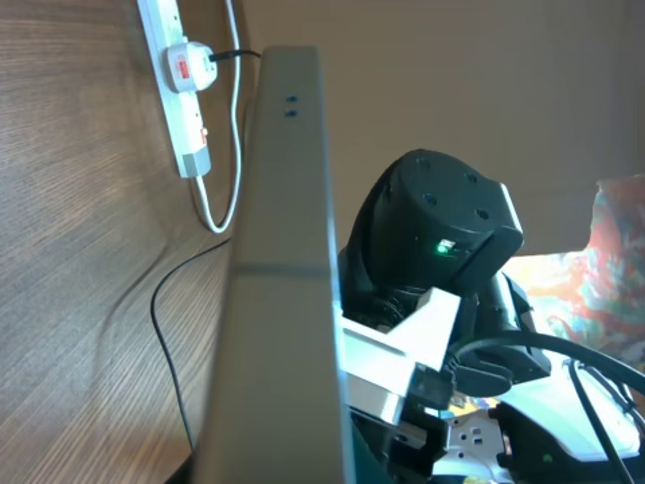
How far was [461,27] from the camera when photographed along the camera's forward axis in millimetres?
791

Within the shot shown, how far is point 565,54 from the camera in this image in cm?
79.8

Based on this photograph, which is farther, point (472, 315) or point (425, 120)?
point (425, 120)

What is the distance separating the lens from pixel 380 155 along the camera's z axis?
2.932 feet

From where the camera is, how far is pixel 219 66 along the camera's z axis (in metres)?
0.66

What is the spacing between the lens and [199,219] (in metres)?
0.56

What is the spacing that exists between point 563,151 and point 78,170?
2.770 ft

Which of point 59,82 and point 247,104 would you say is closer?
point 59,82

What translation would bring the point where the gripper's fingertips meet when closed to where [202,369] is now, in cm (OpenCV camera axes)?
(-14.6, 12.9, 45.2)

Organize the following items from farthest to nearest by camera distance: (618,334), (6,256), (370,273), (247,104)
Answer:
(618,334)
(247,104)
(6,256)
(370,273)

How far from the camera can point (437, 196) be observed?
8.13 inches

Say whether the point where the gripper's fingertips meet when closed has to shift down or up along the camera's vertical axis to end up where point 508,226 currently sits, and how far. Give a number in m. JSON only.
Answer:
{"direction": "up", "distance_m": 0.041}

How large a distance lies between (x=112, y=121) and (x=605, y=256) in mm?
2458

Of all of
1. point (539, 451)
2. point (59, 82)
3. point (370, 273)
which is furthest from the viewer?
point (539, 451)

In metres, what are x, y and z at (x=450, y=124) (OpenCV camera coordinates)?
(0.245, -0.226, 0.859)

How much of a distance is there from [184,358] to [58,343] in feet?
0.68

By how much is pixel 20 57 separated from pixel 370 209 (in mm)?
263

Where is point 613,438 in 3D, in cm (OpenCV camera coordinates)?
(22.4, 15.2, 35.3)

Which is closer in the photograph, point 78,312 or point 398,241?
point 398,241

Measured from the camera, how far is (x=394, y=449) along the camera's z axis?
0.700 feet

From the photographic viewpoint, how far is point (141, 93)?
437mm

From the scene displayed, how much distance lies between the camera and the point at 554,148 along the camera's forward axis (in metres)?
0.86

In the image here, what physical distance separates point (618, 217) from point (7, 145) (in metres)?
2.50

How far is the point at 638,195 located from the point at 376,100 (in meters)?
1.87

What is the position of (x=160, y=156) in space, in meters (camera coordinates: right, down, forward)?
(-0.179, -0.094, 0.468)

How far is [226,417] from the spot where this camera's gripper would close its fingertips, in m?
0.04

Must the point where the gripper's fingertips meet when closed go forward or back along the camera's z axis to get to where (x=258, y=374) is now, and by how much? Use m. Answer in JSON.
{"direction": "back", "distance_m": 0.038}
